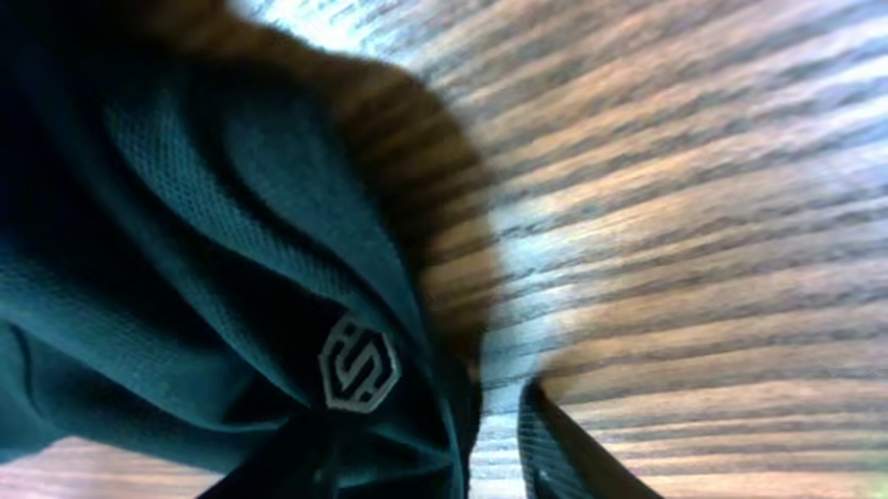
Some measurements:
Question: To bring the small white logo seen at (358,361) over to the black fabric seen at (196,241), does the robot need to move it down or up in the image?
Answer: Up

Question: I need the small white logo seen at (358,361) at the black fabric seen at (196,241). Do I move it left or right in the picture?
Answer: Left

